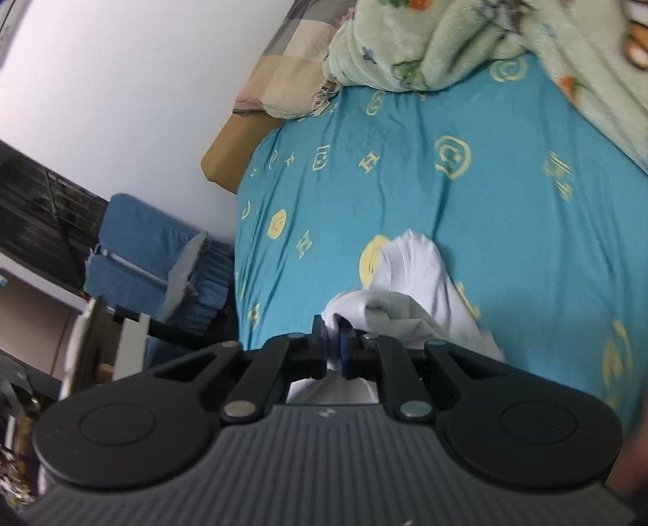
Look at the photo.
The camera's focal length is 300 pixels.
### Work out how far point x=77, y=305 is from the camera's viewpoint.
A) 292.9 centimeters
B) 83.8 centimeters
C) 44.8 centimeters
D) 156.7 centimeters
D

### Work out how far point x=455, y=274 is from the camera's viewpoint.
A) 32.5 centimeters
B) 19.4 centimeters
A

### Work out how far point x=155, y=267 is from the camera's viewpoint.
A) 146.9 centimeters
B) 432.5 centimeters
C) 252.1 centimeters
A

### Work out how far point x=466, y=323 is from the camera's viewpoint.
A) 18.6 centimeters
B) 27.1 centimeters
B

